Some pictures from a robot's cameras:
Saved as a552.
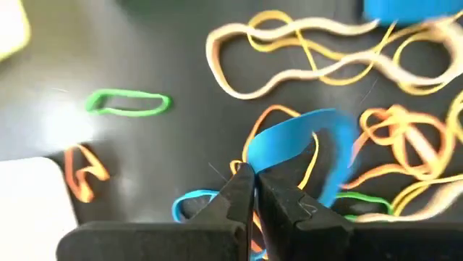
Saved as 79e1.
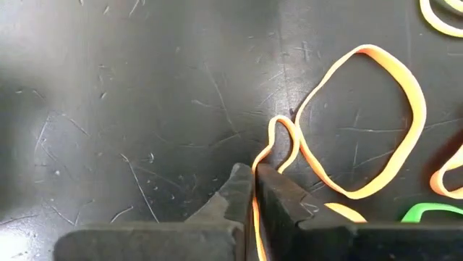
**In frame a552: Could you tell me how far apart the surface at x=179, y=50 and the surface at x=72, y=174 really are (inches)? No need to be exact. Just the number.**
6

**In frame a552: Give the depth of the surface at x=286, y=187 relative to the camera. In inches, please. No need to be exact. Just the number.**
3

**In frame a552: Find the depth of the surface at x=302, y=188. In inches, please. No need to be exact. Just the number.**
7

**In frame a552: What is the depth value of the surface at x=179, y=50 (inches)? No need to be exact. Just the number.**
7

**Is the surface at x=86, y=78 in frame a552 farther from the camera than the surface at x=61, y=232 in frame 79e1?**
Yes.

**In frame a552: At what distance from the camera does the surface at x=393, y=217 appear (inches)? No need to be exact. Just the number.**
6

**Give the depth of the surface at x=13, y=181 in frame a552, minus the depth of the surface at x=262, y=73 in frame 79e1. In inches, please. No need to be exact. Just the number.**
6

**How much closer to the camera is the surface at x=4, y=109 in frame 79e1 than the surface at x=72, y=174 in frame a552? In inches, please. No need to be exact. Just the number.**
5

